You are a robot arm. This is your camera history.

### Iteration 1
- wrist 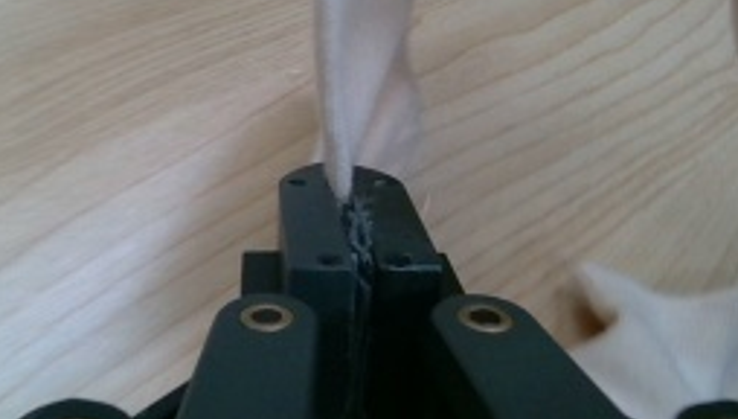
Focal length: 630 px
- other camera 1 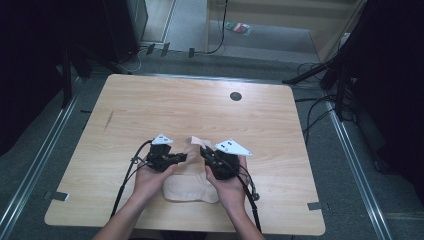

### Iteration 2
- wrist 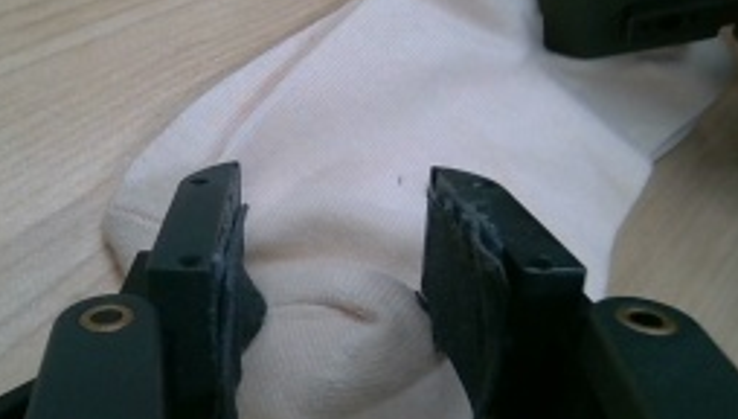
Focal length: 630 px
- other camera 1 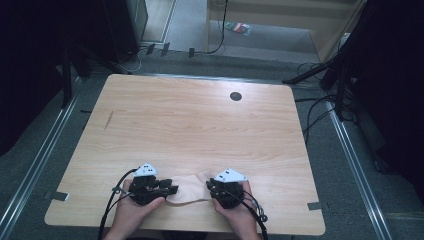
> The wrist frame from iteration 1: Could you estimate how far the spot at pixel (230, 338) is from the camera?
7 centimeters
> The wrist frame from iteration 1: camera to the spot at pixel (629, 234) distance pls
19 centimeters

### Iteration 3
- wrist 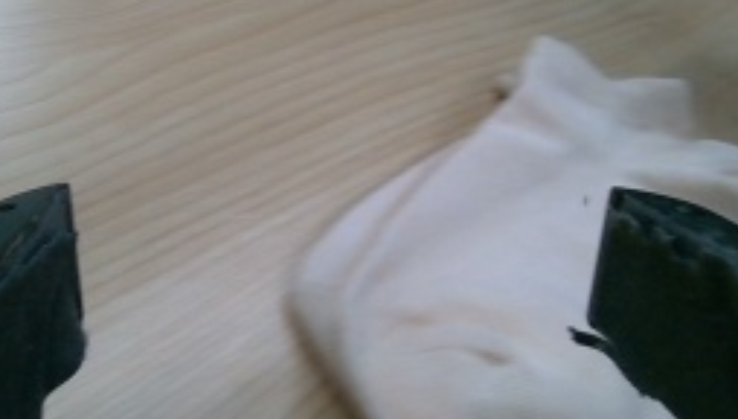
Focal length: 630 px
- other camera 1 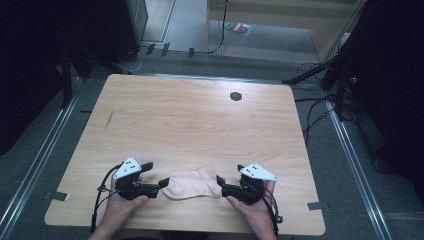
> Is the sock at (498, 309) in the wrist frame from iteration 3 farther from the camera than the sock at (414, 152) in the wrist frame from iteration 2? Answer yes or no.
Yes
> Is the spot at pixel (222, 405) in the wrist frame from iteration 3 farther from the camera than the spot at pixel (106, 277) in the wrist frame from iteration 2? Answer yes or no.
Yes
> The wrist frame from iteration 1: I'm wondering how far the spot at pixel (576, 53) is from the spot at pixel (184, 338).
17 centimeters
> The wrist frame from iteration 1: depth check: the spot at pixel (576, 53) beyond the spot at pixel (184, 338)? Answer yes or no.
Yes
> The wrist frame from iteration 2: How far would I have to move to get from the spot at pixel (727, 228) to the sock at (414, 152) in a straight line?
11 centimeters
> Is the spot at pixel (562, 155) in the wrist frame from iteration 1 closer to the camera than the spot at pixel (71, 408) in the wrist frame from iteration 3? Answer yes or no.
No
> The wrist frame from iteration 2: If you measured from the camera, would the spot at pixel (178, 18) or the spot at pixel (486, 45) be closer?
The spot at pixel (178, 18)
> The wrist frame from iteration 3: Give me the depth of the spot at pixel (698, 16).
35 centimeters
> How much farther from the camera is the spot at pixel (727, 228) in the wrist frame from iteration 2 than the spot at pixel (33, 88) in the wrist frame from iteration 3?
3 centimeters
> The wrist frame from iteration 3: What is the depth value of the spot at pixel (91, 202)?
14 centimeters
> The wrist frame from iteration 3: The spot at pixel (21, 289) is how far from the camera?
7 centimeters
